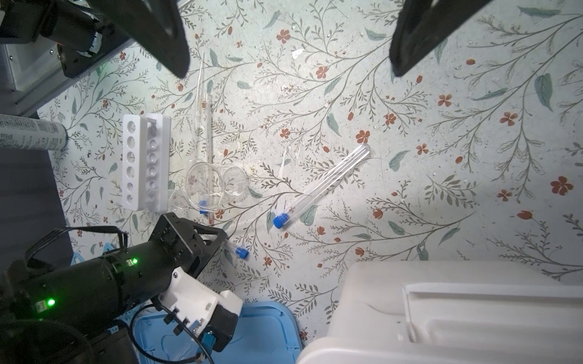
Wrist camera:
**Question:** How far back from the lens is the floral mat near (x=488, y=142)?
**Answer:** roughly 222 mm

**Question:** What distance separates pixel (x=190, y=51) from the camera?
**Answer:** roughly 329 mm

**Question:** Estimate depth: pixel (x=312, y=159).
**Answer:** roughly 282 mm

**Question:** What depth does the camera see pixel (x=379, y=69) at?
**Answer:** roughly 249 mm

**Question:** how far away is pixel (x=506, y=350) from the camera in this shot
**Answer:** roughly 100 mm

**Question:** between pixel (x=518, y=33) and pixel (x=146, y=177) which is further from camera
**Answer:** pixel (x=146, y=177)

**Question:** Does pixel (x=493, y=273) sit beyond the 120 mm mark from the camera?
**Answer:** yes

